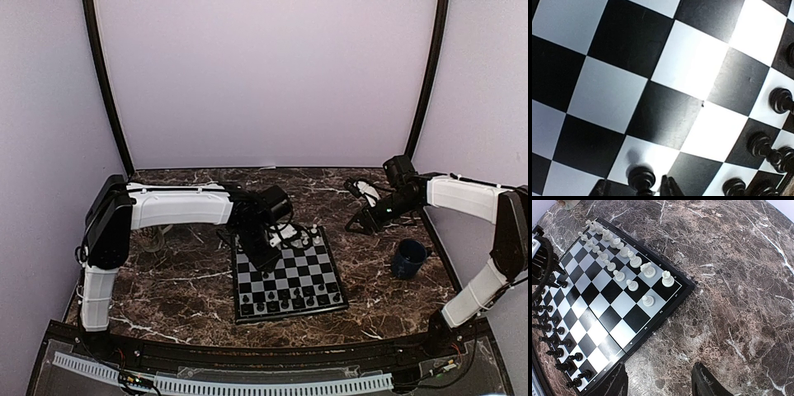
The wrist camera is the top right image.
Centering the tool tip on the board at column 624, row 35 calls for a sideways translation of 0.6 cm to the left.
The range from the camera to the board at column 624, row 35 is 10.5 cm.
